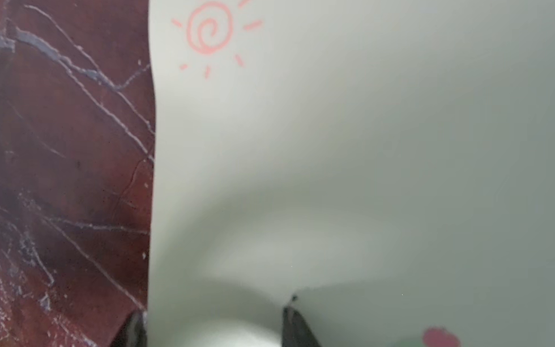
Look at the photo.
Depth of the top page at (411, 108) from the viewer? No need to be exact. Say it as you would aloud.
Eight centimetres
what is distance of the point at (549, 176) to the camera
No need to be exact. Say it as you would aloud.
Seven centimetres
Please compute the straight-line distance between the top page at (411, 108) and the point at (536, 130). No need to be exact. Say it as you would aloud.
Two centimetres
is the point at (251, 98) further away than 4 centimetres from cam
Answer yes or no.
Yes
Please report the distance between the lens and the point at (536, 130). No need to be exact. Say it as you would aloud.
Seven centimetres
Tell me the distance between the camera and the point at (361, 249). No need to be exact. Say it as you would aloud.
Nine centimetres
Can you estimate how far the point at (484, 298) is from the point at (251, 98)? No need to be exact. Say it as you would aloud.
Six centimetres
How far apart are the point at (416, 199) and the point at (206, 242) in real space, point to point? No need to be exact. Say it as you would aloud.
Five centimetres
